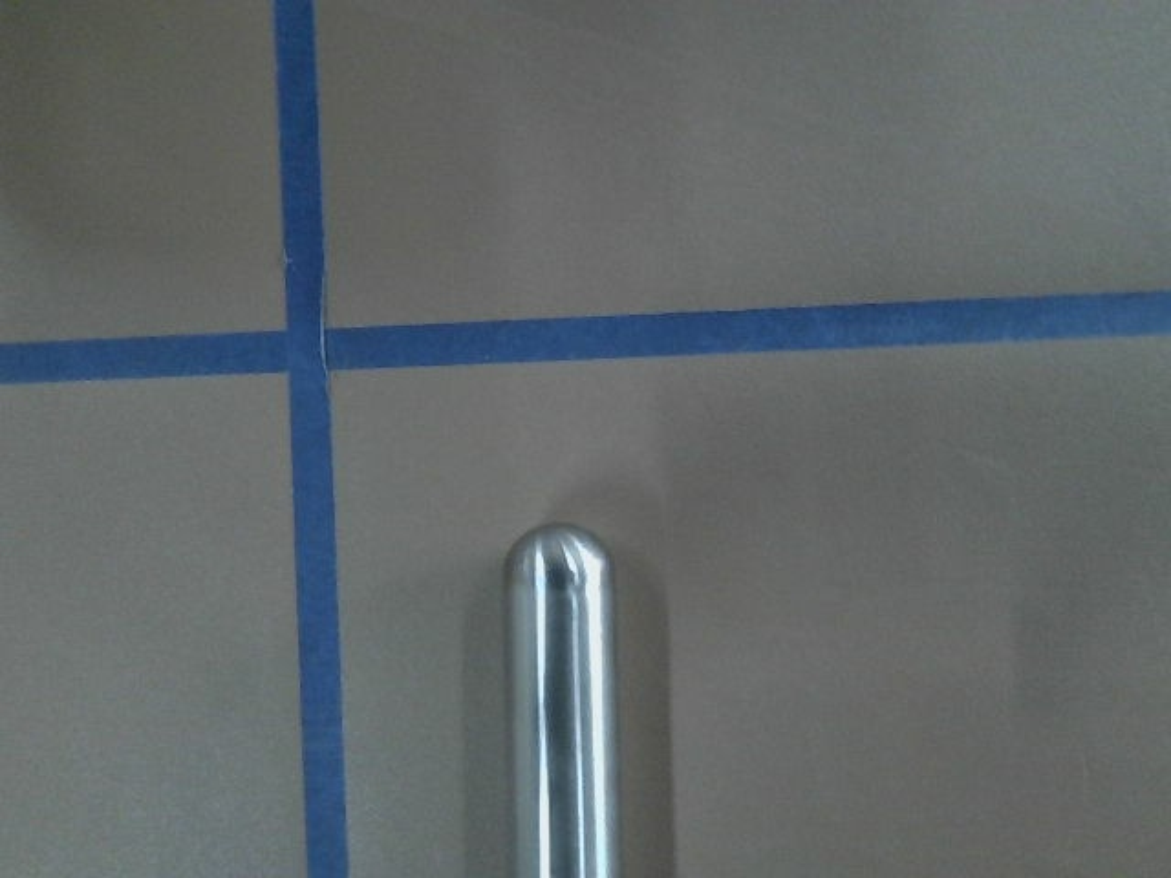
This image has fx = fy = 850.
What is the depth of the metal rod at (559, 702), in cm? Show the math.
Physical size ≈ 2.2 cm
Edge pixels: (513, 704), (616, 700)
Size in the image = sqrt((616 - 513)^2 + (704 - 700)^2) = 103 px
Distance = focal length * physical size / size in the image = 850 * 2.2 / 103 = 18.2 cm
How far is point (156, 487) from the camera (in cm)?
20.2
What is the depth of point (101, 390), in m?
0.203
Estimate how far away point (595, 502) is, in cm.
19.4
